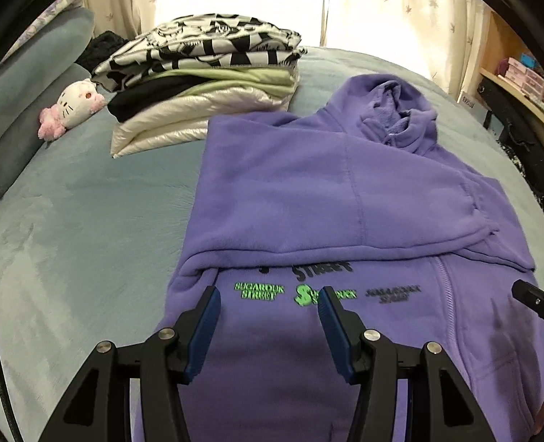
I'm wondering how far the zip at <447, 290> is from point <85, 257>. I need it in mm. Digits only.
351
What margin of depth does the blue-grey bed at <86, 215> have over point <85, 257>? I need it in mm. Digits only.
36
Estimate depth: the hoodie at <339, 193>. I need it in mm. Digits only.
199
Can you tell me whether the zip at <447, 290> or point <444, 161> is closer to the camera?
zip at <447, 290>
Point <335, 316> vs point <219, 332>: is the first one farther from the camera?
no
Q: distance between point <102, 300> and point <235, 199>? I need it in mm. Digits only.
154
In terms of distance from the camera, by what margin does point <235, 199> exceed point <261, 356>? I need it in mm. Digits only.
83
